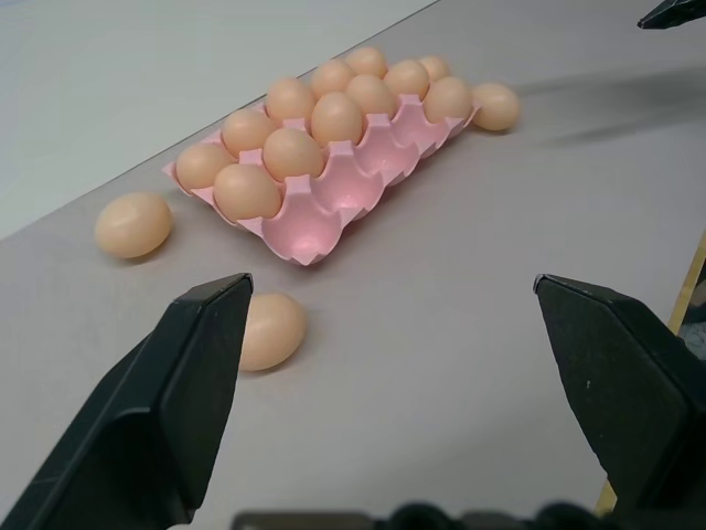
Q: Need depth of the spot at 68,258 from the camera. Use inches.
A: 11.1 inches.
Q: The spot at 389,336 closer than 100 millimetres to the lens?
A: Nope.
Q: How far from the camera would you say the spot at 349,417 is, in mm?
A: 221 millimetres.
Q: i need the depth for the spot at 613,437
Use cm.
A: 7.4 centimetres.
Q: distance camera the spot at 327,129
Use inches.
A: 12.4 inches.
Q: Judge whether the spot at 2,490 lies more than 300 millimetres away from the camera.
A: Nope.
